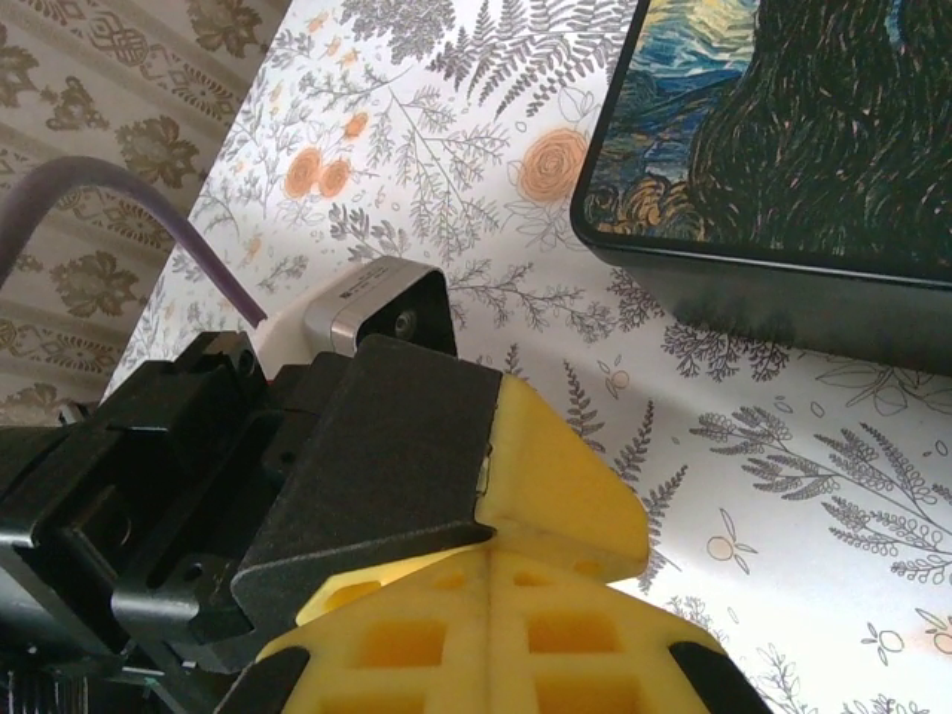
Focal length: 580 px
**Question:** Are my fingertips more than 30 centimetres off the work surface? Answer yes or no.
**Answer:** No.

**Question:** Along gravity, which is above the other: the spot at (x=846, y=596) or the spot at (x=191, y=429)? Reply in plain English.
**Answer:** Of the spot at (x=846, y=596) and the spot at (x=191, y=429), the spot at (x=191, y=429) is higher.

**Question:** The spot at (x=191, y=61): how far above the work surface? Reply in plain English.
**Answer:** Measured up from the work surface, the spot at (x=191, y=61) is at 2.5 centimetres.

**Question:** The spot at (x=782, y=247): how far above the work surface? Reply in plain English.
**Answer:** Measured up from the work surface, the spot at (x=782, y=247) is at 8.5 centimetres.

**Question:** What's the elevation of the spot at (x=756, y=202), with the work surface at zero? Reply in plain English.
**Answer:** The spot at (x=756, y=202) is 8.5 centimetres above the work surface.

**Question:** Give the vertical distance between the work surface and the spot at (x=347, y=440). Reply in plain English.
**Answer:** Measured up from the work surface, the spot at (x=347, y=440) is at 15.5 centimetres.

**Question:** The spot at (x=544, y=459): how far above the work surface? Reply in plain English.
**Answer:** Relative to the work surface, the height of the spot at (x=544, y=459) is 13.5 centimetres.

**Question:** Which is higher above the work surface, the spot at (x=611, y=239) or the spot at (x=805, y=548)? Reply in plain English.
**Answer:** The one that's higher is the spot at (x=611, y=239).

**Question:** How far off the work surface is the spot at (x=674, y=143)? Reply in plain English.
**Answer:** Measured up from the work surface, the spot at (x=674, y=143) is at 8.5 centimetres.

